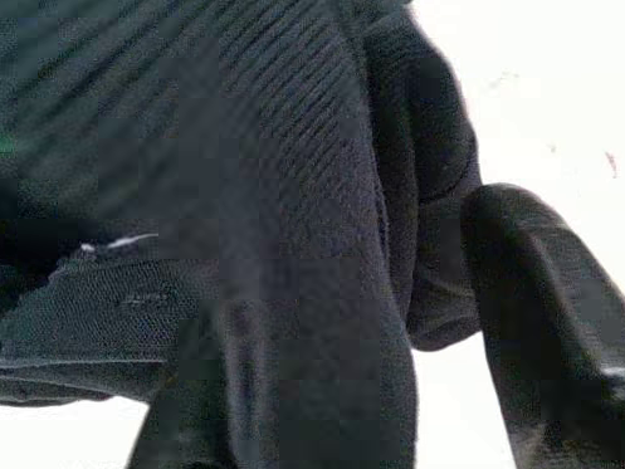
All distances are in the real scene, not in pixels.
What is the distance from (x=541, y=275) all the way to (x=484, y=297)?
17 mm

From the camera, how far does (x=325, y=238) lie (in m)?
0.062

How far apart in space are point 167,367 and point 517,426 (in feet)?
0.159

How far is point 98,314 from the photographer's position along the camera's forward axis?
11.0 cm

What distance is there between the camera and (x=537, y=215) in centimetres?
7.4

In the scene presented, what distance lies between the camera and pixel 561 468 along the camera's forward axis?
0.200 ft

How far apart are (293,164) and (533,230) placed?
0.036 m

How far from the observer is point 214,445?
59 millimetres

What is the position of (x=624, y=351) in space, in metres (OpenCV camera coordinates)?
(0.035, 0.013, 0.055)

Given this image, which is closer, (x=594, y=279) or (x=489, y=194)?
(x=594, y=279)

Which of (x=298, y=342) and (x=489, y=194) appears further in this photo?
(x=489, y=194)

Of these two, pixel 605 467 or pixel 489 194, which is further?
pixel 489 194

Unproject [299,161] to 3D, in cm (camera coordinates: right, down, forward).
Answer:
(-0.1, -0.9, 6.1)

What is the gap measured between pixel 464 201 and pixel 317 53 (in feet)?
0.143

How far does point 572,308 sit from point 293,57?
4.6 centimetres

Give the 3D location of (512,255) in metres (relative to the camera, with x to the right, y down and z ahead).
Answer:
(0.029, 0.003, 0.072)

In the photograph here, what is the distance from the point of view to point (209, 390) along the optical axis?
0.061 m

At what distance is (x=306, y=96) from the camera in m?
0.062

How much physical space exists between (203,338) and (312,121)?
3.0 cm

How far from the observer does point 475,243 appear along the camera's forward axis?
0.284ft

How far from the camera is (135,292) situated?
0.348 ft
